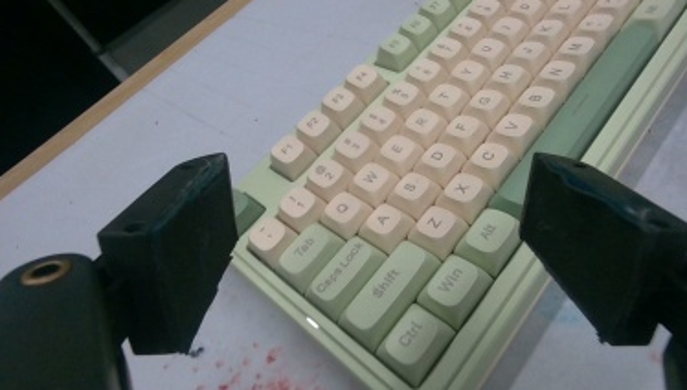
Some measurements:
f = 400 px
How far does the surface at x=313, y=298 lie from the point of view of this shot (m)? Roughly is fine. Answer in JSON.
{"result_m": 0.15}
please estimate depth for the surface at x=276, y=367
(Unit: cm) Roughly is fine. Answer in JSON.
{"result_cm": 17}
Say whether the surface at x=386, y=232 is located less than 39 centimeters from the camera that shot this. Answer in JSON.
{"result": true}
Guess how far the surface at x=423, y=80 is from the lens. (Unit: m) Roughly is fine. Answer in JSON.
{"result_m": 0.20}
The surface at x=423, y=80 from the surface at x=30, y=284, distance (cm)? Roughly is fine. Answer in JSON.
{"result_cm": 18}
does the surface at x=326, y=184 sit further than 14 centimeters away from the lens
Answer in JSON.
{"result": true}
